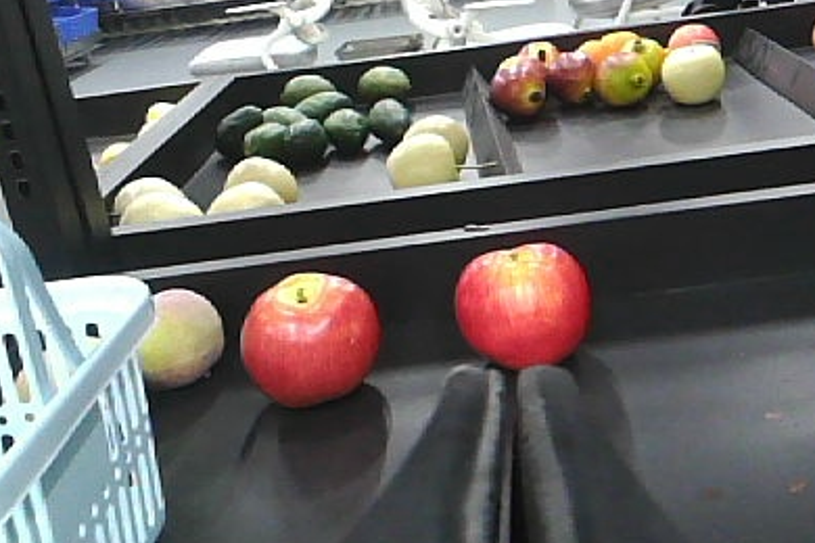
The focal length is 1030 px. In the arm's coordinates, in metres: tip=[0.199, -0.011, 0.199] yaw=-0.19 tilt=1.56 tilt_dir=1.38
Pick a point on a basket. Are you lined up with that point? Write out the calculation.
Basket: at (3, 500)
Spot straight below the gripper: below the image
Gap right in the image ≈ -0.214 m
Gap up in the image ≈ 0.236 m
Image right, in the arm's axes = (cos(yaw), sin(yaw)) = (cos(-0.19), sin(-0.19)) = (0.982, -0.189)
Image up, in the arm's axes = (-sin(yaw), cos(yaw)) = (0.189, 0.982)
Move = gap right · image right + gap up · image up = -0.214 · (0.982, -0.189) + 0.236 · (0.189, 0.982) = (-0.166, 0.272) m
Target = tip + move = (0.199, -0.011) + (-0.166, 0.272) = (0.033, 0.261) m
Length of the move = √((-0.166)² + 0.272²) = 0.319 m
Lined up (within 0.02 m)? 0.319 ≥ 0.02, so no
